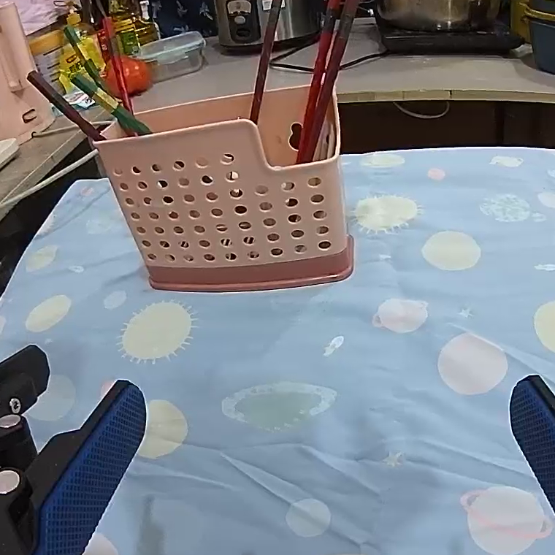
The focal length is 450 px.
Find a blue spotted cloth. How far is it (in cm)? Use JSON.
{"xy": [327, 531], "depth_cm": 21.1}
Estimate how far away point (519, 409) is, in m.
0.100
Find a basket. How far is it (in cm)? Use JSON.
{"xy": [217, 205], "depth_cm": 32.7}
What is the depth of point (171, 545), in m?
0.208
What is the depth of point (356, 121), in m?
0.763
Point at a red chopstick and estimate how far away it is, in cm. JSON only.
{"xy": [262, 66], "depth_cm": 32.1}
